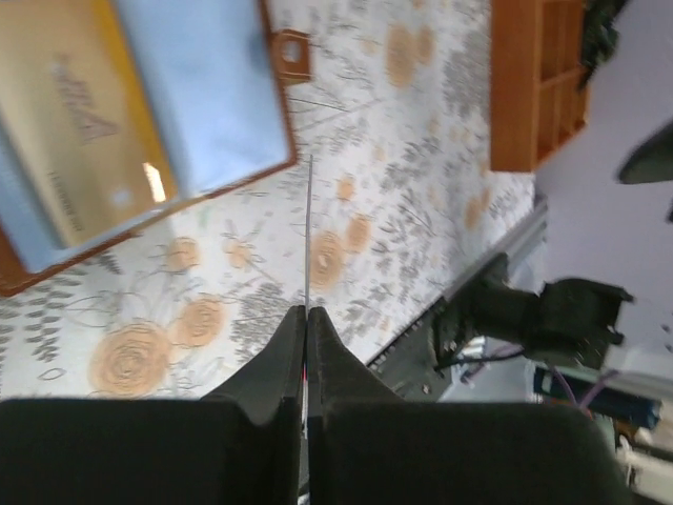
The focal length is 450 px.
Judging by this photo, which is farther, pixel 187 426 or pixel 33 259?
pixel 33 259

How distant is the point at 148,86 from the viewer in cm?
18.6

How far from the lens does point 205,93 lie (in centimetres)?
20.2

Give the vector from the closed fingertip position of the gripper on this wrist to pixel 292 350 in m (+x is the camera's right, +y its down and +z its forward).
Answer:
(0.000, 0.002, -0.047)

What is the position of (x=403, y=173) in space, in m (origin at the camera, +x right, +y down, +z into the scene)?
(0.055, -0.067, 0.383)

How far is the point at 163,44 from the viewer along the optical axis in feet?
0.609

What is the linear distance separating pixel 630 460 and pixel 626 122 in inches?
40.75

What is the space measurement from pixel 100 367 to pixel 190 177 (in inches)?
3.79

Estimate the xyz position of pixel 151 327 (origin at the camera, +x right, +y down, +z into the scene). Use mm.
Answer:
(-91, 37, 217)

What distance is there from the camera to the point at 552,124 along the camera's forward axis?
1.799 ft

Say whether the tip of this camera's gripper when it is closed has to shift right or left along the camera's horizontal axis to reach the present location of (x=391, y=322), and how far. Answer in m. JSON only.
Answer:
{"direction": "right", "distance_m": 0.058}

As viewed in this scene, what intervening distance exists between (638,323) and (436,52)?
0.313m

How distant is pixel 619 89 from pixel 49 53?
0.712 m

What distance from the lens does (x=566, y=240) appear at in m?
0.764

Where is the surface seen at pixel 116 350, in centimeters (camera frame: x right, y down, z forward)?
(-10.2, 4.6, 20.4)

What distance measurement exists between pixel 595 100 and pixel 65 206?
0.717 metres

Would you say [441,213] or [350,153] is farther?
[441,213]

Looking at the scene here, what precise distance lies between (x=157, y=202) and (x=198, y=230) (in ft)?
0.115

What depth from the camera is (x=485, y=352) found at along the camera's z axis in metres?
0.579

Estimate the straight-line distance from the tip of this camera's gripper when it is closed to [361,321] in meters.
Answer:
0.222

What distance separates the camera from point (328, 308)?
12.95 inches

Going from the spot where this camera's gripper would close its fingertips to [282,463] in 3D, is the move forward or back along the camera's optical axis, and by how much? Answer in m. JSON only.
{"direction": "back", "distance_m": 0.097}

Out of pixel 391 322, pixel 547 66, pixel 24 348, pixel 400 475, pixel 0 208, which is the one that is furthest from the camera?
pixel 547 66

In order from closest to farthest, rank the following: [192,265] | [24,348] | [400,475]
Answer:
[400,475] < [24,348] < [192,265]

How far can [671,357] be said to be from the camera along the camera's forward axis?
1.347 feet

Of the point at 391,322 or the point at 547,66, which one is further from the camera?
the point at 547,66

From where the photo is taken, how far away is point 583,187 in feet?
2.358
